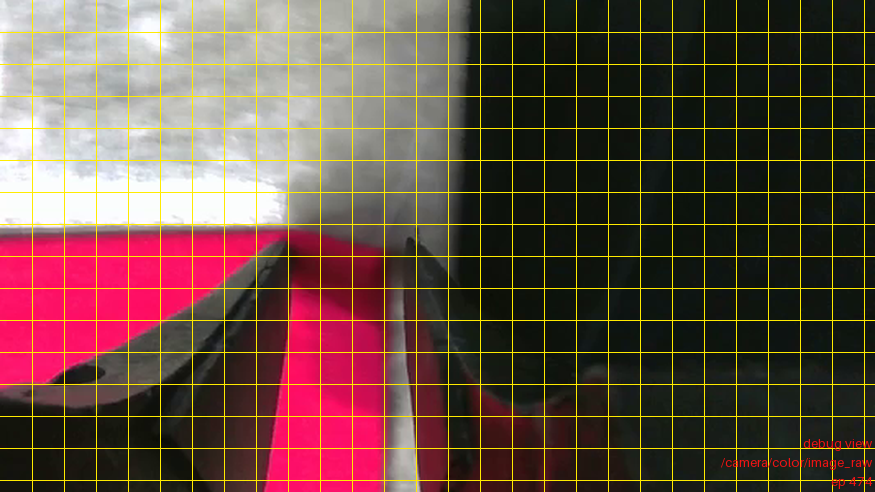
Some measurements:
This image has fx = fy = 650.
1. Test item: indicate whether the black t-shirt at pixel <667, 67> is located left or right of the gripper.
Right.
